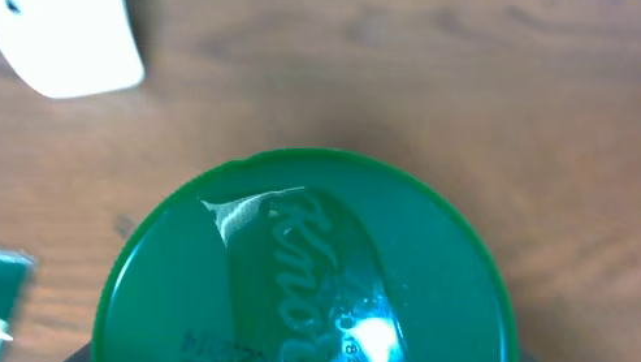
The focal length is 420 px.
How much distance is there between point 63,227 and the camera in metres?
0.302

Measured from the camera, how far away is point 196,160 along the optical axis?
13.15 inches

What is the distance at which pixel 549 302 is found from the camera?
0.320 meters

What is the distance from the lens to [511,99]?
39.1 cm

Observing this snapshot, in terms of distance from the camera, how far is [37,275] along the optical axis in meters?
0.286

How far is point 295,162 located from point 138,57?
303 mm

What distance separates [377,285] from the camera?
70 millimetres

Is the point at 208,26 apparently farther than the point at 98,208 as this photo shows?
Yes

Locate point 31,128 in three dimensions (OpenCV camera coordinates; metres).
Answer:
(-0.234, -0.043, 0.330)

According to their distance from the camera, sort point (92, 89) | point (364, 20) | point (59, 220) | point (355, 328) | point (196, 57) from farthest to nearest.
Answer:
1. point (364, 20)
2. point (196, 57)
3. point (92, 89)
4. point (59, 220)
5. point (355, 328)

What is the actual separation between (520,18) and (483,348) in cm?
44.4

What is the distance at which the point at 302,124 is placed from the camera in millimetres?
357

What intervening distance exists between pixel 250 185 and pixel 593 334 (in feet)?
1.113

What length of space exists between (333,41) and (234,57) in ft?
0.302

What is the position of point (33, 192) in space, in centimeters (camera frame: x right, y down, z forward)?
(-21.9, 0.8, 30.9)

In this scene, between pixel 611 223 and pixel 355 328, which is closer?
pixel 355 328

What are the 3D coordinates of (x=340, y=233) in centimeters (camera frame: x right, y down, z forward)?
(0.3, 0.9, 7.3)

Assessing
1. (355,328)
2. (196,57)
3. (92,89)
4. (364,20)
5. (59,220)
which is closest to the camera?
(355,328)

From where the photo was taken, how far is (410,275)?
0.231 feet

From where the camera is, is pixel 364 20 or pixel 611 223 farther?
pixel 364 20

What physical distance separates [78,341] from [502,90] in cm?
39.9

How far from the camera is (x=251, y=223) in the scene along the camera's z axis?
73 mm

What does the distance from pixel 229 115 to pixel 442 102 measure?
0.187m
